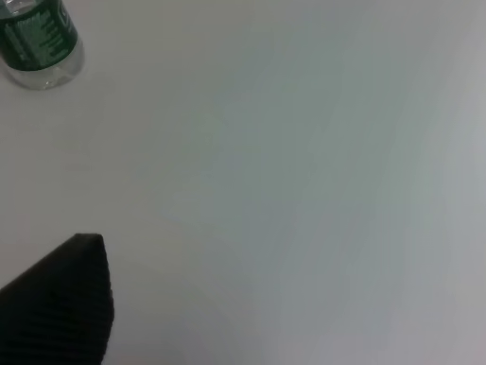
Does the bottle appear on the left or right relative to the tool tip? left
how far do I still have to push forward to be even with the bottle ~25.0 centimeters
